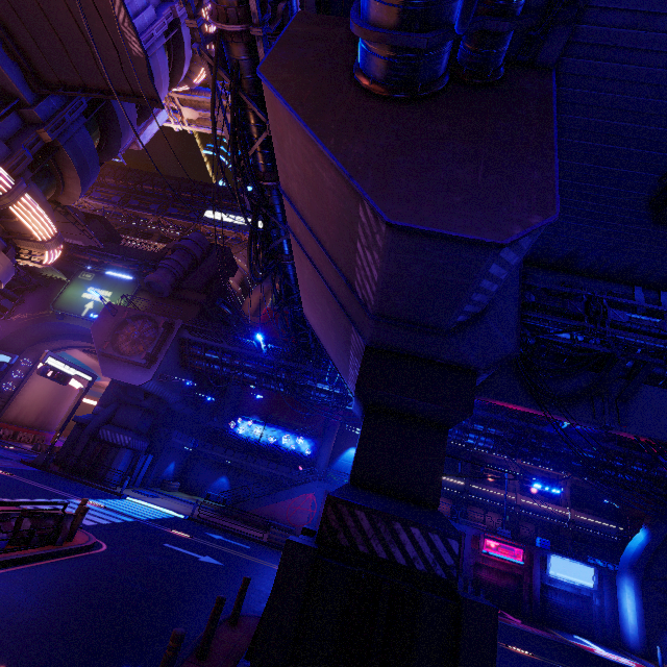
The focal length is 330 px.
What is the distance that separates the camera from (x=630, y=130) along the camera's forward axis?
764cm

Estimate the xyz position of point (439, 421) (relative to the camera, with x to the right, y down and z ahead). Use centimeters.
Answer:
(267, 222, 842)

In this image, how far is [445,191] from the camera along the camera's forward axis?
522cm

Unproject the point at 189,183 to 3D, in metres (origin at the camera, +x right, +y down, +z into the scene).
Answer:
(-26.44, -27.40, 61.09)

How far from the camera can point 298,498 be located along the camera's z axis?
28.7 m

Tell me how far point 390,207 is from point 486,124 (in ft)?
9.04

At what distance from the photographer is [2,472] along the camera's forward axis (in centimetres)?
1933

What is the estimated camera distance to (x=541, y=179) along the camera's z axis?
5.31 metres

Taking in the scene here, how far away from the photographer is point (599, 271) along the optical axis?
11328mm

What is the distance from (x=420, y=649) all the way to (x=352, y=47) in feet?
38.9

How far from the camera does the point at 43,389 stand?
4031 centimetres

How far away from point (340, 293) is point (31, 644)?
935cm

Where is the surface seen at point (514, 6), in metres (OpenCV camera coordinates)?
(3.02, -5.45, 5.56)

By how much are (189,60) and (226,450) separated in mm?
33571

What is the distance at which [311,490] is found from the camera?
28.9 m

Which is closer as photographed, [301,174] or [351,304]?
[301,174]

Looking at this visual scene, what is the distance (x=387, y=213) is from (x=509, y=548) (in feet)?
104

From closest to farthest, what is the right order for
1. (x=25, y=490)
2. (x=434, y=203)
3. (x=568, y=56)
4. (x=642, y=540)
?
(x=434, y=203) → (x=568, y=56) → (x=25, y=490) → (x=642, y=540)

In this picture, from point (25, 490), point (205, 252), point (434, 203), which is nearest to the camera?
point (434, 203)

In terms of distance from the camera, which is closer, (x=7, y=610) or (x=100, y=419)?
(x=7, y=610)

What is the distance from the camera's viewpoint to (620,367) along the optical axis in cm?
1132

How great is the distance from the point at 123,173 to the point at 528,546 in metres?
82.0
